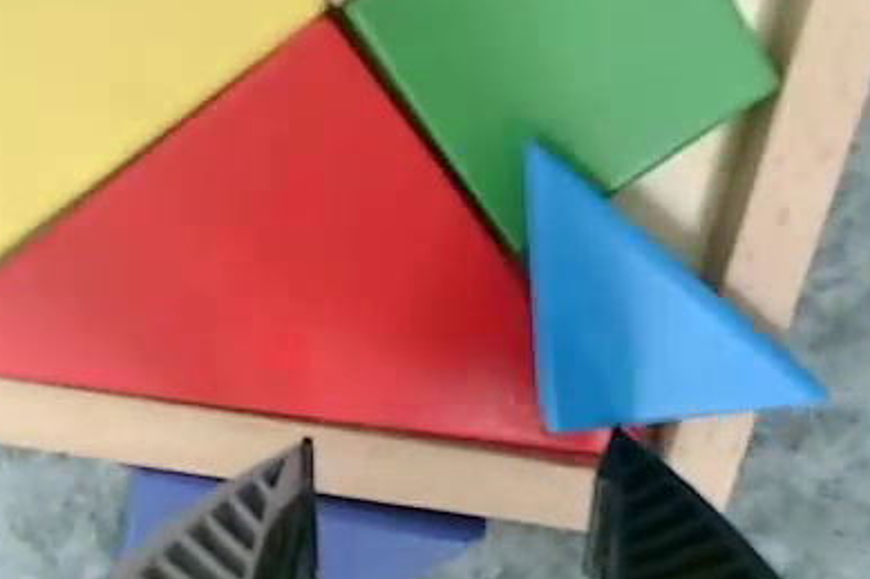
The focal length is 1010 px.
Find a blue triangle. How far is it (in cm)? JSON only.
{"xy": [642, 345], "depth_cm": 11.3}
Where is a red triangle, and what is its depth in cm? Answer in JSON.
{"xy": [289, 260], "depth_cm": 11.2}
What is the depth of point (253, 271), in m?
0.112
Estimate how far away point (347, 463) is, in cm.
12.3
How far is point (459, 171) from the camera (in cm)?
10.8
